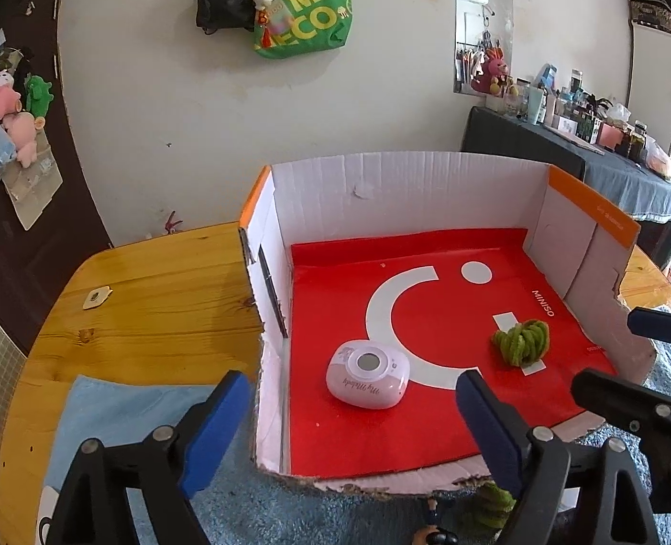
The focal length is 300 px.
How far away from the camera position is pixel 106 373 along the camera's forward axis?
21.0cm

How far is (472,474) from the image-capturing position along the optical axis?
0.335 ft

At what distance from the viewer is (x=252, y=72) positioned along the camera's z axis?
914 millimetres

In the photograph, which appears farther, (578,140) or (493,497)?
(578,140)

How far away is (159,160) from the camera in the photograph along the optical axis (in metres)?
1.070

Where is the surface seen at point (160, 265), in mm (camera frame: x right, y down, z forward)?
(-229, -13, 337)

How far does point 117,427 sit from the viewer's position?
0.534ft

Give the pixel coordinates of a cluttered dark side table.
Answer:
[591,154]

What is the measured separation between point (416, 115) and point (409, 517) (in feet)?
4.259

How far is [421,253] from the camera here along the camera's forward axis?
289 millimetres

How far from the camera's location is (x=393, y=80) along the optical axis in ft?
3.235

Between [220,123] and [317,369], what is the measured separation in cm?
116.5

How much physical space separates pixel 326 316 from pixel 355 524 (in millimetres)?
160

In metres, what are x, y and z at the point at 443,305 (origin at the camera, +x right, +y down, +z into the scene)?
(0.092, 0.028, 0.238)

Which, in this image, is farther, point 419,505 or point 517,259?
point 517,259

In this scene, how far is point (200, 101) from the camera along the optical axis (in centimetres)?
94.9

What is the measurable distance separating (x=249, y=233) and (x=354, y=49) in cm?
113.5

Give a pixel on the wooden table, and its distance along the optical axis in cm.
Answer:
(160, 297), 28.8 cm

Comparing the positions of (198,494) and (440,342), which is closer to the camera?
(198,494)

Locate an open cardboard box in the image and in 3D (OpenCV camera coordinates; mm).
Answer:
[400, 187], at (57, -77, 251)
